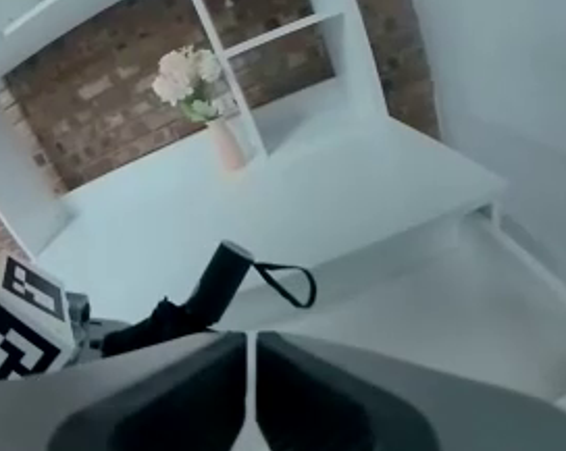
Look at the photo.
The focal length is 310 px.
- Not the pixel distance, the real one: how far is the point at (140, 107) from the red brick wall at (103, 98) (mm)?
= 126
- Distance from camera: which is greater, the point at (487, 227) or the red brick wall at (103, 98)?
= red brick wall at (103, 98)
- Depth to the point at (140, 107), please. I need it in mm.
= 861
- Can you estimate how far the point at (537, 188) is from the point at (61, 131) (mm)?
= 1413
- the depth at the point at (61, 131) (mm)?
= 851
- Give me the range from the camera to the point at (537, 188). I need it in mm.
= 696
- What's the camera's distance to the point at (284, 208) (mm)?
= 526
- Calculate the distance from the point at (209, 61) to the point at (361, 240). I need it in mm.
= 446
